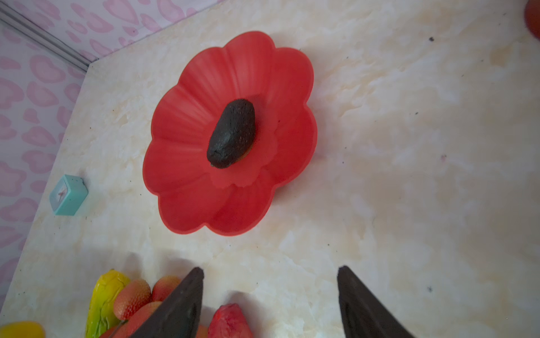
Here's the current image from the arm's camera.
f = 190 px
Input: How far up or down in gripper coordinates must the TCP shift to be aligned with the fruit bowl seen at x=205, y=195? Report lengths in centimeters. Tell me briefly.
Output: It's 5.8 cm down in the gripper's frame.
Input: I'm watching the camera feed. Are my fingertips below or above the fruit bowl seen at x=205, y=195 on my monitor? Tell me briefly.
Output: In the shot, the fingertips are below the fruit bowl seen at x=205, y=195.
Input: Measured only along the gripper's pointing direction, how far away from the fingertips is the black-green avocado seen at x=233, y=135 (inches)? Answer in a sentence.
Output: In the gripper's forward direction, the gap from the tips to the black-green avocado seen at x=233, y=135 measures 6.2 in.
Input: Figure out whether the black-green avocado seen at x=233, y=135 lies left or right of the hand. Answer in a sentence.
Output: For alignment with the black-green avocado seen at x=233, y=135, the direction of travel is left.
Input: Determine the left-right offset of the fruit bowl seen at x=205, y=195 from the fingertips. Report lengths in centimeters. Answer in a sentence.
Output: The left-right offset of the fruit bowl seen at x=205, y=195 with respect to the end effector is 8.3 cm to the left.
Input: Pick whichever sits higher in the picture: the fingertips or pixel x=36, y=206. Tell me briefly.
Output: In the picture, pixel x=36, y=206 appears higher than the fingertips.
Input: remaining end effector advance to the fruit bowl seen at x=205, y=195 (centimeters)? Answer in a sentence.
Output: Measured along the approach axis, the fingertips are short of the fruit bowl seen at x=205, y=195 by 15.5 cm.
